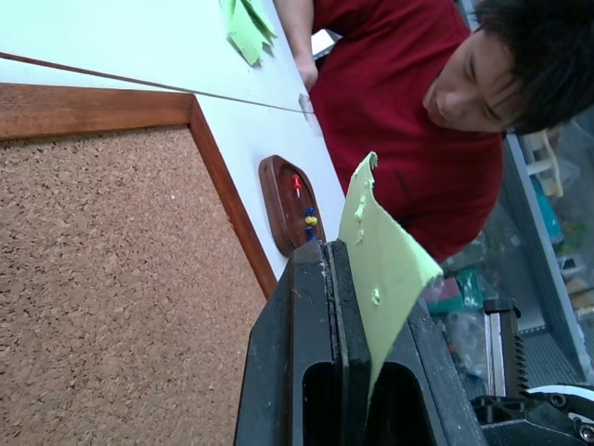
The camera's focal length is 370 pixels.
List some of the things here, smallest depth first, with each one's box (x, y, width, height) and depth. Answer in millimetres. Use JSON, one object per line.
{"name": "cork board", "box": [0, 127, 265, 317], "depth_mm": 139}
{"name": "brown wooden tray", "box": [259, 155, 67, 101], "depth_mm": 284}
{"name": "green paper", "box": [221, 0, 55, 66], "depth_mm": 356}

